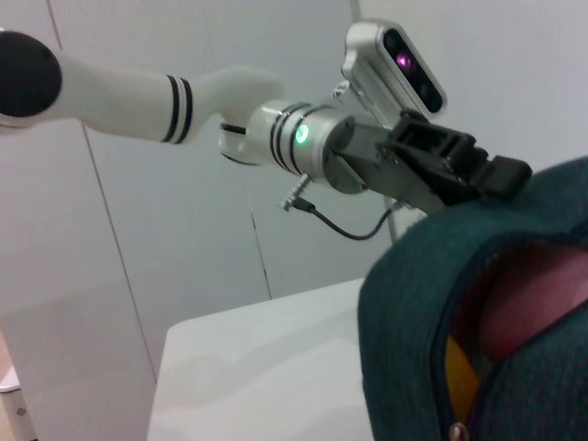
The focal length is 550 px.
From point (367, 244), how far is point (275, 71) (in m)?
0.558

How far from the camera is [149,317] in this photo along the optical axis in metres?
1.648

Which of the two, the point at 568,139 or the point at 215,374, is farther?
the point at 568,139

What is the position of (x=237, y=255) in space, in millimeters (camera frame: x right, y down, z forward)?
(-184, 96, 1623)

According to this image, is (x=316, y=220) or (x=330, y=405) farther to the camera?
(x=316, y=220)

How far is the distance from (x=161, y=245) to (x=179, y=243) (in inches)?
2.06

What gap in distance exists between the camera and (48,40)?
1456mm

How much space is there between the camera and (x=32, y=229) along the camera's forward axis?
5.112 feet

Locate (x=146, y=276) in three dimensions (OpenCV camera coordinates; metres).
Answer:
(-0.446, 0.153, 1.618)

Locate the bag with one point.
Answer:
(413, 293)

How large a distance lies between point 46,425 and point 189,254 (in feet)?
2.261

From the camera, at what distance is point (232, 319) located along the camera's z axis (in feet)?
2.506

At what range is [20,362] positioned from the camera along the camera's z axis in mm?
1644

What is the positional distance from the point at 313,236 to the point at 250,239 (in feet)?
0.607

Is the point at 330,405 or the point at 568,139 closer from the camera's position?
the point at 330,405

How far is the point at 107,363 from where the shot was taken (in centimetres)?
166.5

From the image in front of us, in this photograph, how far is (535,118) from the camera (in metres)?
0.829

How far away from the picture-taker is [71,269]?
159.3 centimetres

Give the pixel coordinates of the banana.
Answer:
[465, 376]
